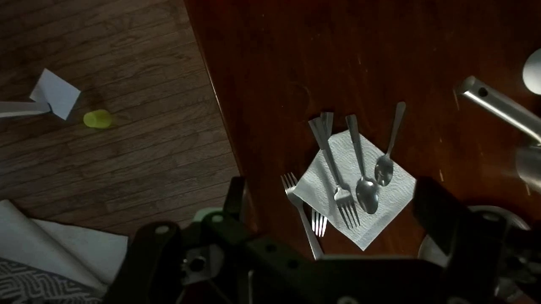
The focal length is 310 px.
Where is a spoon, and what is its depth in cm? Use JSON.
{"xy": [367, 185], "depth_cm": 49.1}
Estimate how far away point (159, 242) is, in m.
0.10
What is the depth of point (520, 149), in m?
0.47
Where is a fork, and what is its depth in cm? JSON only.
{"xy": [344, 201], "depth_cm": 50.0}
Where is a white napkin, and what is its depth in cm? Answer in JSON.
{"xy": [316, 186], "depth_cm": 48.8}
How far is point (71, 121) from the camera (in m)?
1.32
